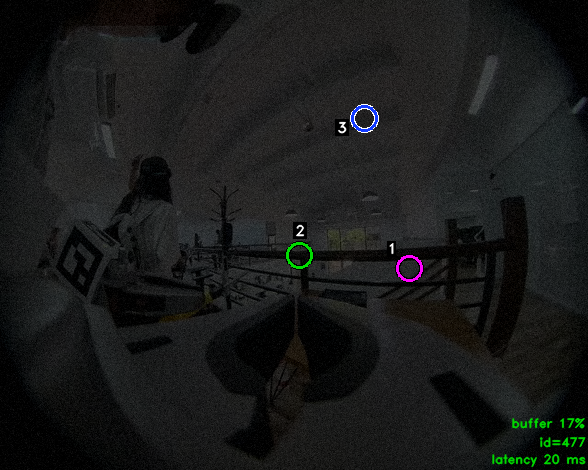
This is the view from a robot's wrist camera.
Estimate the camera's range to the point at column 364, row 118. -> about 2.66 m
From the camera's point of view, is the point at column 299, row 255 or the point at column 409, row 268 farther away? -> the point at column 409, row 268
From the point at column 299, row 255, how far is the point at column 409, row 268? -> about 2.02 m
